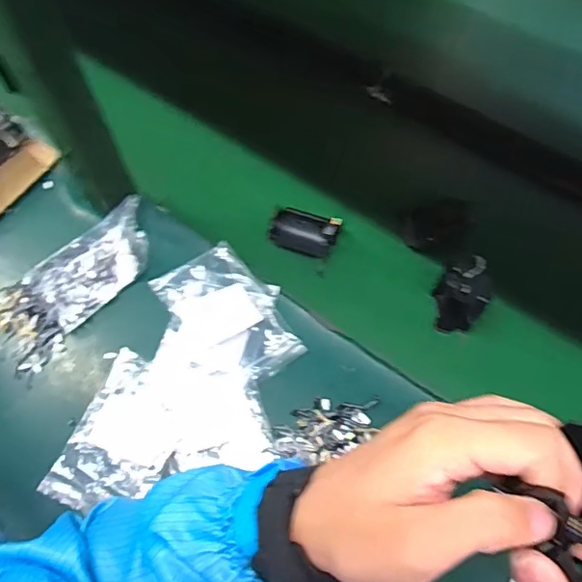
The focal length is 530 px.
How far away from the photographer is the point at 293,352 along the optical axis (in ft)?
1.694

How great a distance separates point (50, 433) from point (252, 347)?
0.693 feet

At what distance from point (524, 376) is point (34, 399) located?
1.618 feet

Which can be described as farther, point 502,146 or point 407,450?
point 502,146

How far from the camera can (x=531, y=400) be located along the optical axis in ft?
1.733

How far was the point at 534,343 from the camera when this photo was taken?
0.535m

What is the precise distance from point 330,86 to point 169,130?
23.9cm

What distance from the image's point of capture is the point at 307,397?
1.640 ft

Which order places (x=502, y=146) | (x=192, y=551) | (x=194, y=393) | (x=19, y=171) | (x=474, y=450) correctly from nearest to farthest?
(x=474, y=450) → (x=192, y=551) → (x=194, y=393) → (x=19, y=171) → (x=502, y=146)

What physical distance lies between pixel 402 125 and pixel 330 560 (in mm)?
667

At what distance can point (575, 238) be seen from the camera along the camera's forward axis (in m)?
0.696

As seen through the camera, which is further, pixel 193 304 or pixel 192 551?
pixel 193 304

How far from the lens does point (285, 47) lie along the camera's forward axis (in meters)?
0.725

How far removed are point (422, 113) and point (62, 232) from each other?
504mm

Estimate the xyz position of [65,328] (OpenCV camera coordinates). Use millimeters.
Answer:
(-233, 40, 548)

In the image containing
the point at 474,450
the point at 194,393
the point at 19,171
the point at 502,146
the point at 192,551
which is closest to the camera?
the point at 474,450

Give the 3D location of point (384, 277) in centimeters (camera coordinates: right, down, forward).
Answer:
(10.2, -1.3, 58.8)

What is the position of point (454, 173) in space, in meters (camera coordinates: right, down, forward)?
(0.227, -0.159, 0.771)

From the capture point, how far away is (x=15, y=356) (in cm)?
54.7

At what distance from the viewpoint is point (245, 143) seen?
73.4 centimetres

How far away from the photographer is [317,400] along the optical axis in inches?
19.66

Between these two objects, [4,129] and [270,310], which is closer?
[270,310]

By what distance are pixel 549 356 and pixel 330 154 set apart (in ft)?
1.352
